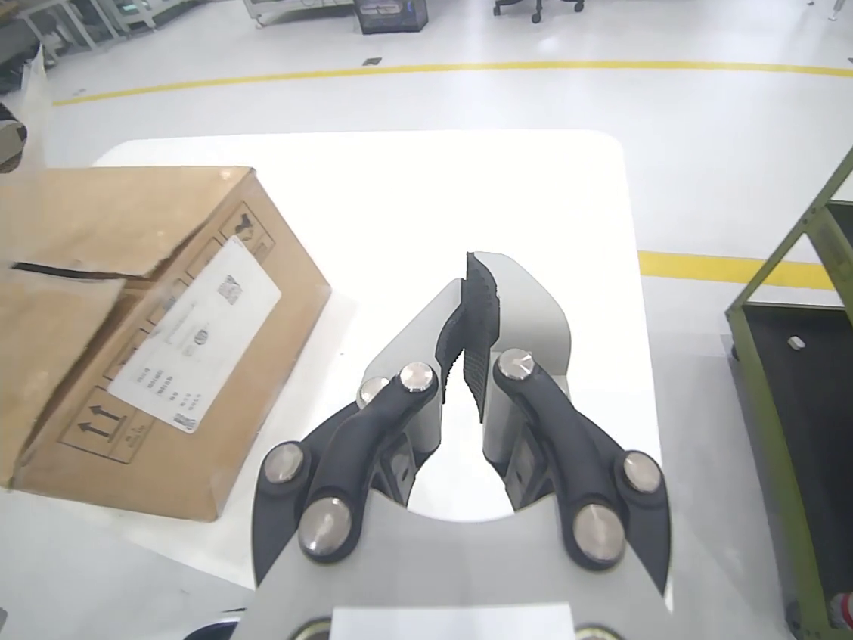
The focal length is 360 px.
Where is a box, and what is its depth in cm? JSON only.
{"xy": [114, 320], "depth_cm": 21.0}
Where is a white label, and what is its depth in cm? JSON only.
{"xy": [195, 342], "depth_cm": 25.5}
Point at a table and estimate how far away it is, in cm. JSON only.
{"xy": [468, 198], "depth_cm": 47.7}
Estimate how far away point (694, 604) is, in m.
0.632
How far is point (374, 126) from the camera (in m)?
1.772
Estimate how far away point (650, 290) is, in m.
1.042
